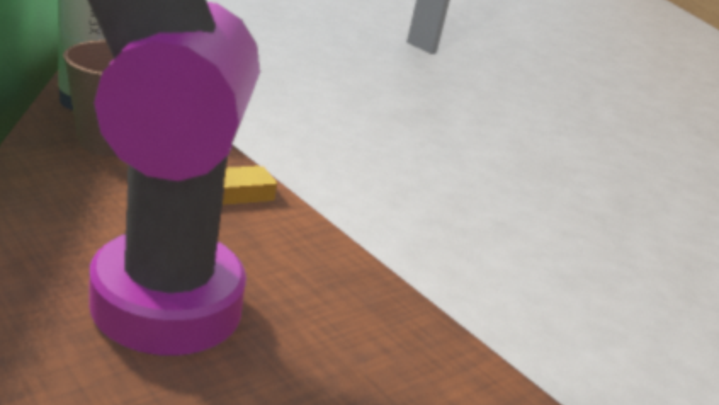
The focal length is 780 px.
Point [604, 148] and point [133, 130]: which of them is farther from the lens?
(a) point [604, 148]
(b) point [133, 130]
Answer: (a) point [604, 148]
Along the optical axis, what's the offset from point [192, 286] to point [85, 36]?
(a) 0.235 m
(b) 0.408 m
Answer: (a) 0.235 m
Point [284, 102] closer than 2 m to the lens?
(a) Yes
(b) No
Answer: (b) No
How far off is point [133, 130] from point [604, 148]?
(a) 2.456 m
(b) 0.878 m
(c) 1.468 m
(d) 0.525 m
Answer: (a) 2.456 m
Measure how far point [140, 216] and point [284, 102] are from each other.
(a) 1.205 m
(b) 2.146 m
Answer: (b) 2.146 m
